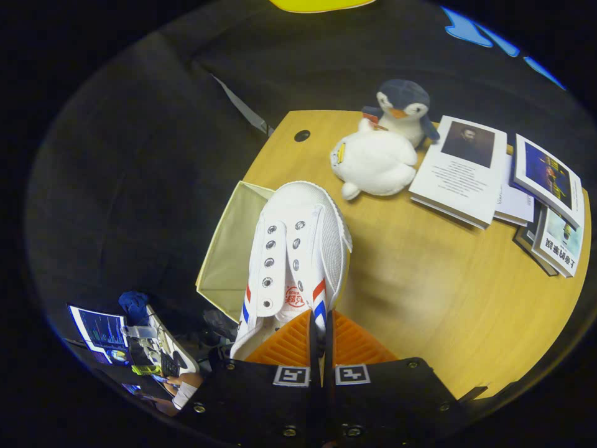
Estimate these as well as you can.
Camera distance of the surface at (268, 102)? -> 31.1 in from the camera.
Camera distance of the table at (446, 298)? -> 11.7 in from the camera.
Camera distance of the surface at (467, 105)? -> 12.5 in from the camera.
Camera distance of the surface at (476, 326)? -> 9.4 in from the camera.
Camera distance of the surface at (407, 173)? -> 13.4 in from the camera.
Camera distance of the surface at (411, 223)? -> 15.1 in from the camera.
